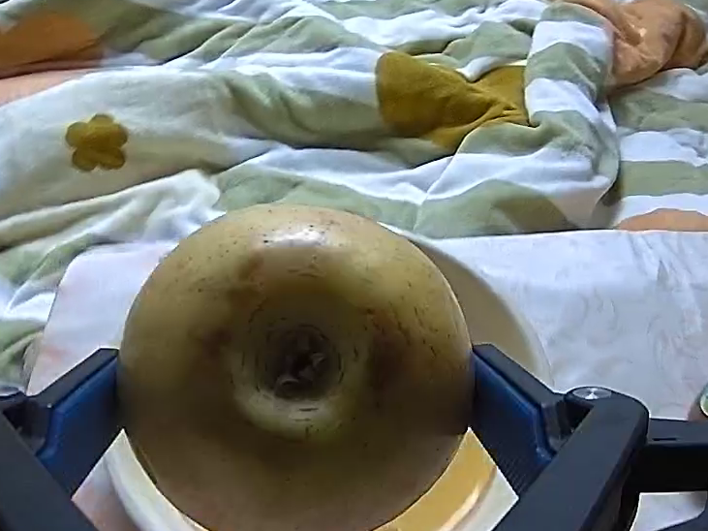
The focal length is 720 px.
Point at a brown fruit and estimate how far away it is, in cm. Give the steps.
Location: (292, 356)
Edges: (119, 377), (471, 377)
Size in pixels = 471 − 119 = 352 px
True size ≈ 6.2 cm
Distance = focal length × true size / size in pixels = 720 × 6.2 / 352 = 12.7 cm
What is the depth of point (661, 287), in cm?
37.0
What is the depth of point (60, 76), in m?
0.780
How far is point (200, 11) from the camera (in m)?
0.880
